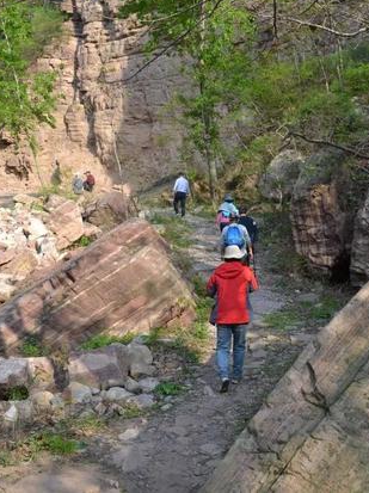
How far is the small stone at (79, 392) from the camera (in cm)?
544.3
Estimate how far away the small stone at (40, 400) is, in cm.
522.7
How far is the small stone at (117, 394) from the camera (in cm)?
549.2
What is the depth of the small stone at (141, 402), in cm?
542.2
